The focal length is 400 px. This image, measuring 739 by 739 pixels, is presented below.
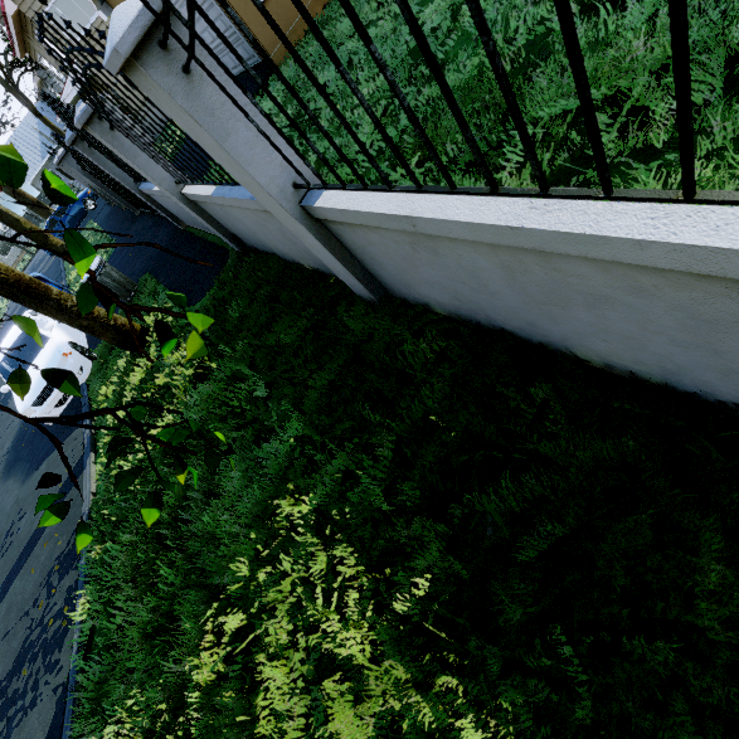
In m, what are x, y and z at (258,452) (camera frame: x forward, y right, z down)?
(3.87, -1.08, 0.81)

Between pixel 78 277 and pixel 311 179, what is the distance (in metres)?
17.2

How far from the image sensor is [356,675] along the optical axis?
235 cm

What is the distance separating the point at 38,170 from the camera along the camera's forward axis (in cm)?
4349

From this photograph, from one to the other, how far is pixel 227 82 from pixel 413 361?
7.45ft

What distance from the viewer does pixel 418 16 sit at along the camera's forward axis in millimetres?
5881

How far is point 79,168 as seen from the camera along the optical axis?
12139 mm

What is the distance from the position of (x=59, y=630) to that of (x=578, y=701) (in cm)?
589

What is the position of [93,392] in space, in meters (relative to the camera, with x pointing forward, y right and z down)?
(7.99, -5.58, 0.46)

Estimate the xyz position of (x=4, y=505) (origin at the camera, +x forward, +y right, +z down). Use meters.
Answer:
(8.42, -7.88, 2.93)

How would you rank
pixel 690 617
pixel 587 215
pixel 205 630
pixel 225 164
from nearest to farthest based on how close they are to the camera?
pixel 587 215 → pixel 690 617 → pixel 225 164 → pixel 205 630

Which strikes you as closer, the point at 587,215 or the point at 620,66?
the point at 587,215

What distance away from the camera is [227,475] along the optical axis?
398cm

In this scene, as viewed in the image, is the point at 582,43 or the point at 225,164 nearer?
the point at 225,164

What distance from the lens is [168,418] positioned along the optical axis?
209 inches

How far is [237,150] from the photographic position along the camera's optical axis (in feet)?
8.76

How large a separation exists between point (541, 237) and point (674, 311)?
22.4 inches

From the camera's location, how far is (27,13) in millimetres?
17264

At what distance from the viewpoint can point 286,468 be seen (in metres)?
3.39

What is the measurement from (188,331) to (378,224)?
4745 millimetres

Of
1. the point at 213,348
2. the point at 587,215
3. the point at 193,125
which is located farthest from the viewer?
the point at 213,348

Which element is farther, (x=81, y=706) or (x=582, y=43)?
(x=81, y=706)

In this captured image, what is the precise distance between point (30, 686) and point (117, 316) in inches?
202
